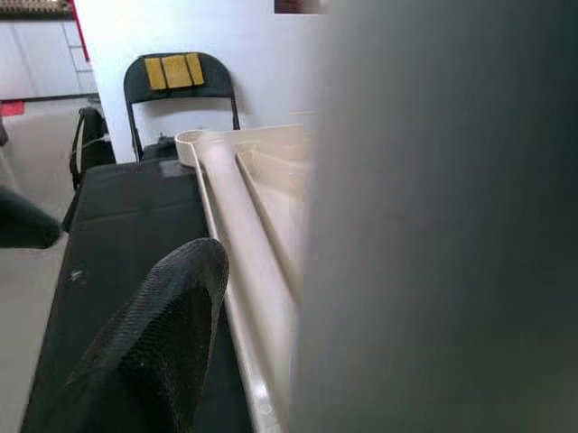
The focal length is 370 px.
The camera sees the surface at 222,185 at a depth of 0.371 m.
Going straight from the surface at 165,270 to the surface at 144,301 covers 0.011 m.
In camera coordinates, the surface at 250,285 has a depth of 0.238 m.
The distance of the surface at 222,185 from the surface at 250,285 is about 0.159 m.
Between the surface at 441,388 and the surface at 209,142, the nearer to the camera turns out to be the surface at 441,388.
